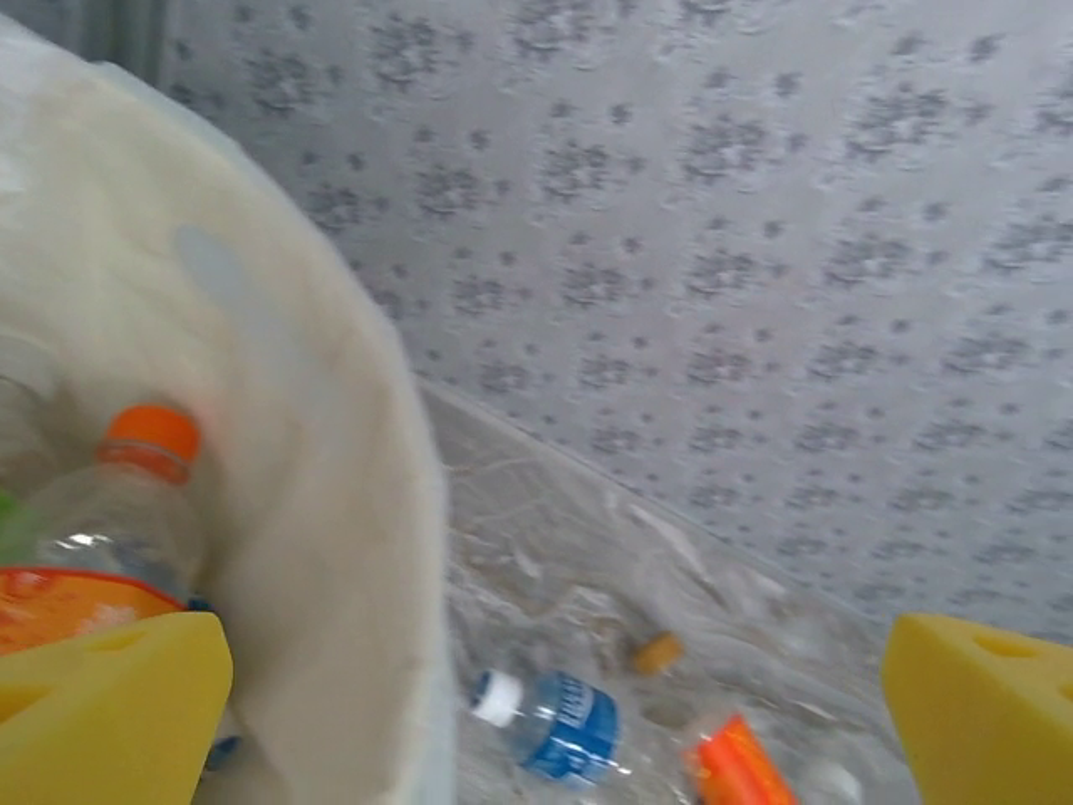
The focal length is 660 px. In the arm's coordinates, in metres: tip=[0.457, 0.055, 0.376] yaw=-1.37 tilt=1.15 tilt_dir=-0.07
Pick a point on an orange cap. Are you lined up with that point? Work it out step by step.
Orange cap: at (156, 428)
Going straight down, the gripper lands at: (407, 716)
Offset right in the image ≈ -0.072 m
Offset up in the image ≈ 0.109 m
Image right, in the arm's axes = (cos(yaw), sin(yaw)) = (cos(-1.37), sin(-1.37)) = (0.199, -0.980)
Image up, in the arm's axes = (-sin(yaw), cos(yaw)) = (0.980, 0.199)
Move = offset right × image right + offset up × image up = -0.072 × (0.199, -0.980) + 0.109 × (0.980, 0.199) = (0.092, 0.092) m
Target = tip + move = (0.457, 0.055) + (0.092, 0.092) = (0.549, 0.147) m
Distance to move = √(0.092² + 0.092²) = 0.130 m
Lined up (within 0.02 m)? 0.130 ≥ 0.02, so no
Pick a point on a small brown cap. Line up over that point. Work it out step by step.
Small brown cap: at (658, 651)
Going straight down, the gripper lands at: (407, 716)
Offset right in the image ≈ 0.284 m
Offset up in the image ≈ 0.112 m
Image right, in the arm's axes = (cos(yaw), sin(yaw)) = (cos(-1.37), sin(-1.37)) = (0.199, -0.980)
Image up, in the arm's axes = (-sin(yaw), cos(yaw)) = (0.980, 0.199)
Move = offset right × image right + offset up × image up = 0.284 × (0.199, -0.980) + 0.112 × (0.980, 0.199) = (0.166, -0.256) m
Target = tip + move = (0.457, 0.055) + (0.166, -0.256) = (0.623, -0.201) m
Distance to move = √(0.166² + (-0.256)²) = 0.305 m
Lined up already (within 0.02 m)? 0.305 ≥ 0.02, so no
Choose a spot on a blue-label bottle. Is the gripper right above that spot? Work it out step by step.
Blue-label bottle: at (562, 727)
Going straight down, the gripper lands at: (407, 716)
Offset right in the image ≈ 0.186 m
Offset up in the image ≈ 0.048 m
Image right, in the arm's axes = (cos(yaw), sin(yaw)) = (cos(-1.37), sin(-1.37)) = (0.199, -0.980)
Image up, in the arm's axes = (-sin(yaw), cos(yaw)) = (0.980, 0.199)
Move = offset right × image right + offset up × image up = 0.186 × (0.199, -0.980) + 0.048 × (0.980, 0.199) = (0.084, -0.173) m
Target = tip + move = (0.457, 0.055) + (0.084, -0.173) = (0.541, -0.118) m
Distance to move = √(0.084² + (-0.173)²) = 0.192 m
Lined up (within 0.02 m)? 0.192 ≥ 0.02, so no
